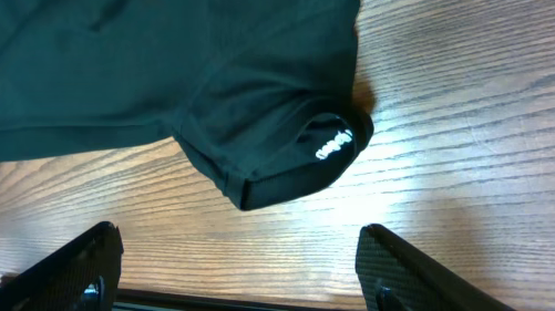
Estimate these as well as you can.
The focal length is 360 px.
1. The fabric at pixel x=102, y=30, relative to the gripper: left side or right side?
Left.
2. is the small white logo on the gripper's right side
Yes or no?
Yes.
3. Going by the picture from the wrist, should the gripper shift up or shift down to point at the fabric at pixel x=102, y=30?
Up.
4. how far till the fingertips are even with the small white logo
0.134 metres.
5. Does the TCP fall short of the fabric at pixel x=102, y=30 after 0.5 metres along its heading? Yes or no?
No.
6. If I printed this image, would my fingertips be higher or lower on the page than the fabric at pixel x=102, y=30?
Lower.
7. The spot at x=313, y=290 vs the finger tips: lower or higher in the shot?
Lower.
